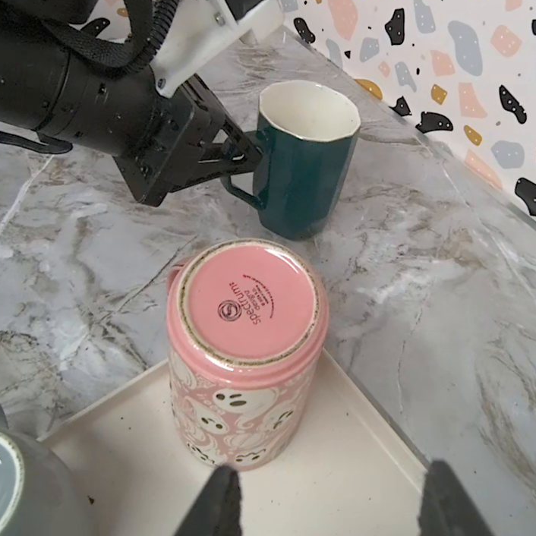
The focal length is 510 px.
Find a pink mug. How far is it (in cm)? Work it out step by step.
Location: (244, 298)
Opposite edges: (247, 239), (247, 468)
Size in pixels = 468 - 239 = 229 px
Physical size: about 13.2 cm
Distance = focal length * physical size / size in pixels = 510 * 13.2 / 229 = 29.4 cm
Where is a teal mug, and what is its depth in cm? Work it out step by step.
Location: (290, 209)
Opposite edges: (263, 225), (325, 86)
Size in pixels = sqrt((325 - 263)^2 + (225 - 86)^2) = 152 px
Physical size: about 12.0 cm
Distance = focal length * physical size / size in pixels = 510 * 12.0 / 152 = 40.3 cm
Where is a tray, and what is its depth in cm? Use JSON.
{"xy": [330, 503], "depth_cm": 31.8}
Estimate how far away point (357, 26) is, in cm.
66.5
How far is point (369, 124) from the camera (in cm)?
60.8
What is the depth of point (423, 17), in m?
0.586
